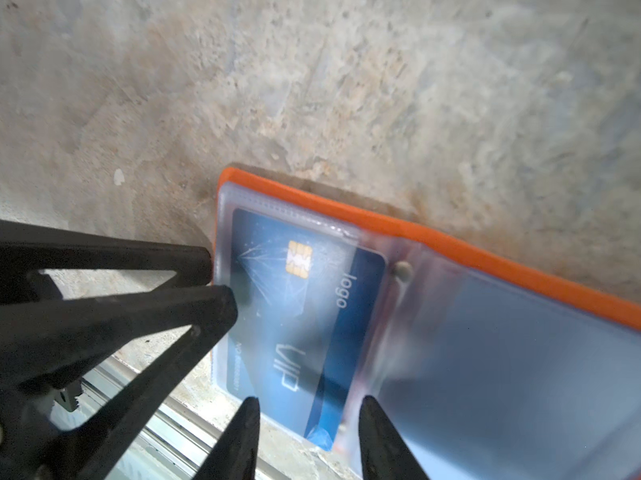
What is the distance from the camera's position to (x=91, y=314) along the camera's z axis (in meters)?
0.062

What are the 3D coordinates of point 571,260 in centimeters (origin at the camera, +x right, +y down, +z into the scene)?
(6.5, 0.5, 7.4)

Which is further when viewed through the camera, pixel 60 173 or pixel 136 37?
pixel 60 173

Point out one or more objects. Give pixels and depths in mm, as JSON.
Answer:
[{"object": "blue VIP credit card", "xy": [287, 316], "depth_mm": 103}]

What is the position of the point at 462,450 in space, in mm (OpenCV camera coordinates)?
(51, 72, 97)

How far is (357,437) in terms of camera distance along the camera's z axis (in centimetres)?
11.2

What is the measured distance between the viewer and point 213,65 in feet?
0.313

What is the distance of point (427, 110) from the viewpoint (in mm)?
77

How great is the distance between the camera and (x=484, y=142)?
75 mm

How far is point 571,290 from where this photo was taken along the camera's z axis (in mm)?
75

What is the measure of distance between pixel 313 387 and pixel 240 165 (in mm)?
88

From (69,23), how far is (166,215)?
3.23 inches

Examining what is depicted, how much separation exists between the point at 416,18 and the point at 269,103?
4.7cm

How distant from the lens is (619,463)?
0.080 meters

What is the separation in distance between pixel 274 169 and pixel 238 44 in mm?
38

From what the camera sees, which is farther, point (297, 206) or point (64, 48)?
point (64, 48)

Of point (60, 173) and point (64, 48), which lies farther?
point (60, 173)

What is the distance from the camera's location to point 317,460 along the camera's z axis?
13.3cm
